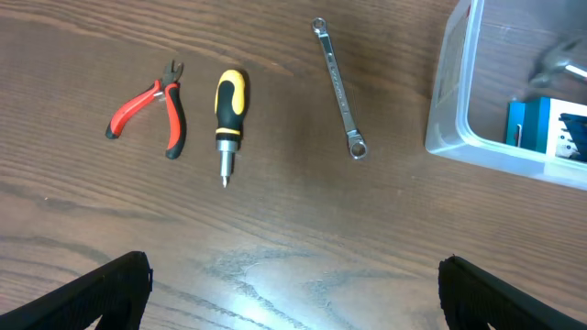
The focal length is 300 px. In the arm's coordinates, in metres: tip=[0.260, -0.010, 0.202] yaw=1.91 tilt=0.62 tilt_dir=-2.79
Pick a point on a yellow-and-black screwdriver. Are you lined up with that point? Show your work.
Yellow-and-black screwdriver: at (229, 108)
Going straight down, the gripper lands at: (295, 232)
Error right in the image ≈ -0.067 m
Error up in the image ≈ 0.122 m
Image right, in the arm's axes = (cos(yaw), sin(yaw)) = (cos(1.91), sin(1.91)) = (-0.333, 0.943)
Image up, in the arm's axes = (-sin(yaw), cos(yaw)) = (-0.943, -0.333)
Move = error right × image right + error up × image up = -0.067 × (-0.333, 0.943) + 0.122 × (-0.943, -0.333) = (-0.093, -0.104) m
Goal = tip + move = (0.260, -0.010) + (-0.093, -0.104) = (0.167, -0.114) m
Distance to move = √((-0.093)² + (-0.104)²) = 0.140 m
Lined up (within 0.02 m)? 0.140 ≥ 0.02, so no
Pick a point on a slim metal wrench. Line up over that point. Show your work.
Slim metal wrench: at (358, 147)
Going straight down, the gripper lands at: (295, 232)
Error right in the image ≈ 0.065 m
Error up in the image ≈ 0.089 m
Image right, in the arm's axes = (cos(yaw), sin(yaw)) = (cos(1.91), sin(1.91)) = (-0.333, 0.943)
Image up, in the arm's axes = (-sin(yaw), cos(yaw)) = (-0.943, -0.333)
Move = error right × image right + error up × image up = 0.065 × (-0.333, 0.943) + 0.089 × (-0.943, -0.333) = (-0.106, 0.032) m
Goal = tip + move = (0.260, -0.010) + (-0.106, 0.032) = (0.154, 0.022) m
Distance to move = √((-0.106)² + 0.032²) = 0.111 m
Lined up to begin with (within 0.02 m)? 0.111 ≥ 0.02, so no
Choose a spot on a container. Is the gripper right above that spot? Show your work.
Container: at (502, 32)
Going straight down, the gripper lands at: (295, 232)
Error right in the image ≈ 0.228 m
Error up in the image ≈ 0.223 m
Image right, in the arm's axes = (cos(yaw), sin(yaw)) = (cos(1.91), sin(1.91)) = (-0.333, 0.943)
Image up, in the arm's axes = (-sin(yaw), cos(yaw)) = (-0.943, -0.333)
Move = error right × image right + error up × image up = 0.228 × (-0.333, 0.943) + 0.223 × (-0.943, -0.333) = (-0.286, 0.141) m
Goal = tip + move = (0.260, -0.010) + (-0.286, 0.141) = (-0.026, 0.131) m
Distance to move = √((-0.286)² + 0.141²) = 0.319 m
Lined up (within 0.02 m)? 0.319 ≥ 0.02, so no
